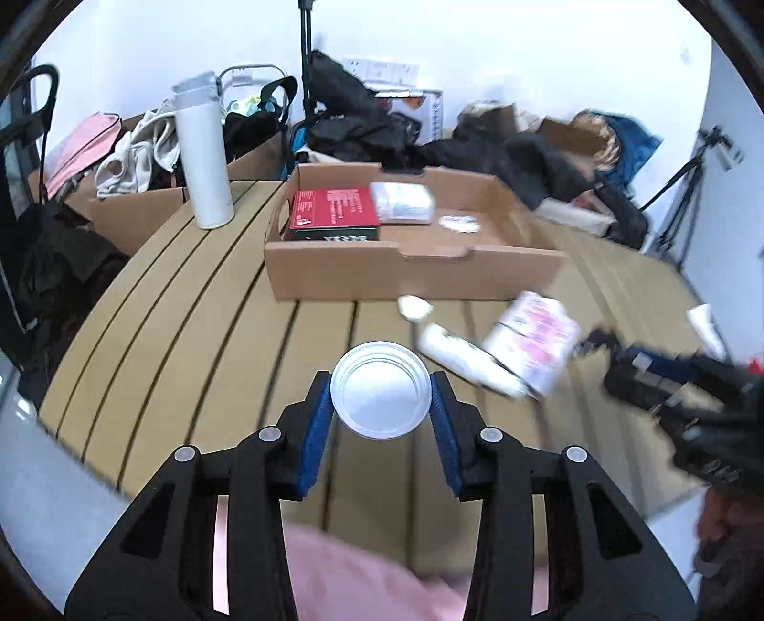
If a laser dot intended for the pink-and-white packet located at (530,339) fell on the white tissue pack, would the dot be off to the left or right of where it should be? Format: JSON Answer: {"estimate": "left"}
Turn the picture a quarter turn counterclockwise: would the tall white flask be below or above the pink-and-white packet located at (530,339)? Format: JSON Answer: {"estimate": "below"}
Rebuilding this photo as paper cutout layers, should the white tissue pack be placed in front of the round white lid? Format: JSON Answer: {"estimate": "no"}
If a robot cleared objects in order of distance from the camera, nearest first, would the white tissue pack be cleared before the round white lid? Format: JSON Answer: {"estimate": "no"}
